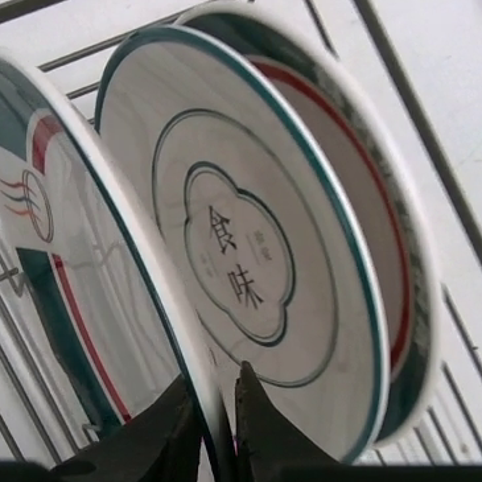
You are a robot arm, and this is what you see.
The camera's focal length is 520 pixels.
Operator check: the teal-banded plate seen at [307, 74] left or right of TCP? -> right
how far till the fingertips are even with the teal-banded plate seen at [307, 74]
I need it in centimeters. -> 7.6
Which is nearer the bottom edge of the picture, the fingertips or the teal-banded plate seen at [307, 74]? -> the fingertips
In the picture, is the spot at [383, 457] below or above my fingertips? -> below
